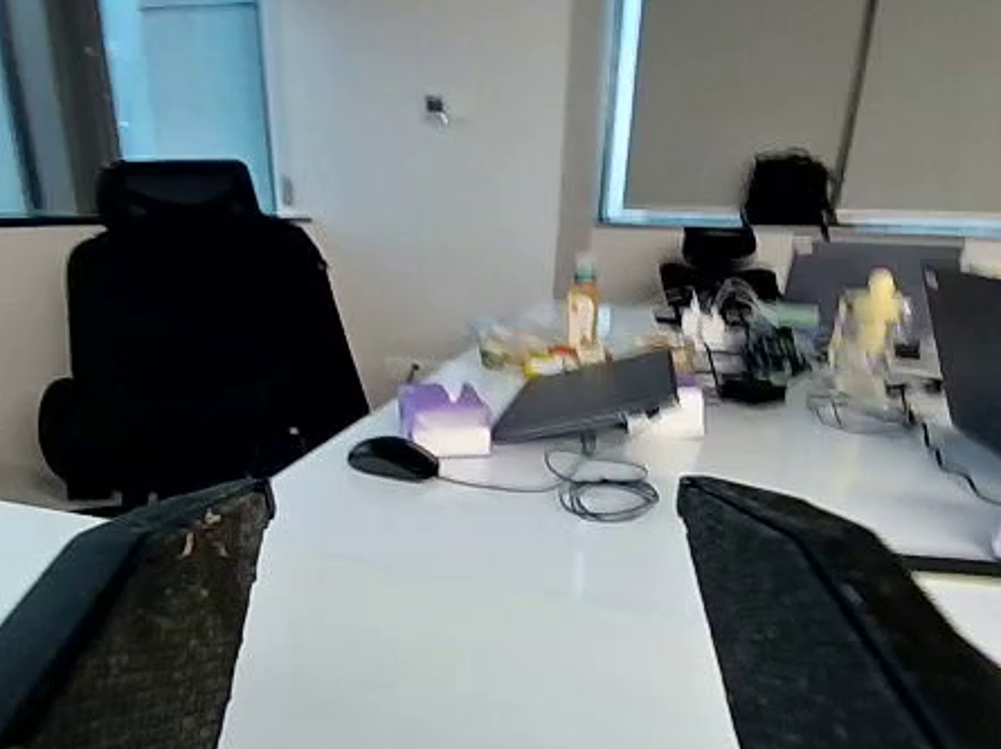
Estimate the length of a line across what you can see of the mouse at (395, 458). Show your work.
Real size ≈ 9.1 cm
Endpoints: (349, 458), (435, 458)
Size in pixels = 435 − 349 = 86 px
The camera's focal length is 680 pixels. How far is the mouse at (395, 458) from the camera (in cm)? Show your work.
Depth = focal length × real size ÷ size in pixels = 680 × 9.1 ÷ 86 = 72.0 cm
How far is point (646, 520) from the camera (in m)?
0.64
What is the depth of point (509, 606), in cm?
49.5
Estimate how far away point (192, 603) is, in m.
0.07
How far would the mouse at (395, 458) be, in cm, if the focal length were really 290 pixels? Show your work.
Depth = focal length × real size ÷ size in pixels = 290 × 9.1 ÷ 86 = 30.7 cm
